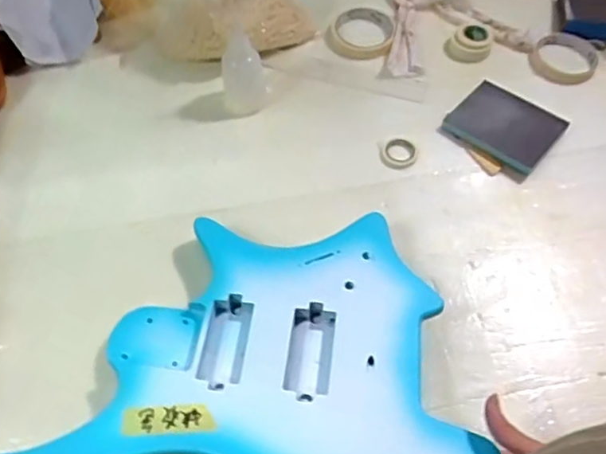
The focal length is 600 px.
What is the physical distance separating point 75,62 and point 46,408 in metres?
0.45

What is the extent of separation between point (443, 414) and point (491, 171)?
28.9 centimetres

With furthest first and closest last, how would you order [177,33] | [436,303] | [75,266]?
[177,33], [75,266], [436,303]

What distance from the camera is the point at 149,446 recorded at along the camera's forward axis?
0.51 m

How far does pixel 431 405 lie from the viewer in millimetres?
571

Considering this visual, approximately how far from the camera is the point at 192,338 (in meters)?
0.57

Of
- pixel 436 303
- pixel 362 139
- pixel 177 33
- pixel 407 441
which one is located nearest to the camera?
pixel 407 441

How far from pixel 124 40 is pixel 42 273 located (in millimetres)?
364

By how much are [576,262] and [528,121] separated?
0.580ft

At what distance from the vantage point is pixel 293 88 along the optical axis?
782 mm

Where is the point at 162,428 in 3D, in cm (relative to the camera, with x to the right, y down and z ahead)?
(-12.0, 17.1, 51.1)

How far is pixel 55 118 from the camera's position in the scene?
29.46 inches

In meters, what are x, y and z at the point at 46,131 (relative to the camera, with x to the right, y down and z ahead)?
(-0.317, -0.119, 0.741)

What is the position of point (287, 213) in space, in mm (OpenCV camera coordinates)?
(-18, -16, 693)

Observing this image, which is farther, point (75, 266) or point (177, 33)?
point (177, 33)

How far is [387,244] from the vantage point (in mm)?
604

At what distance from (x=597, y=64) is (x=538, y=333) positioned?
374 millimetres

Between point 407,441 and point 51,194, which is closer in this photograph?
point 407,441

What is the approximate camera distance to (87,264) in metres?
0.66

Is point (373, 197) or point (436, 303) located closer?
point (436, 303)

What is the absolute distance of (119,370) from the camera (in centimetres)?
56.2

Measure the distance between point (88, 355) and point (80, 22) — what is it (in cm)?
44.9

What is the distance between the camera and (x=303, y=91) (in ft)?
2.55
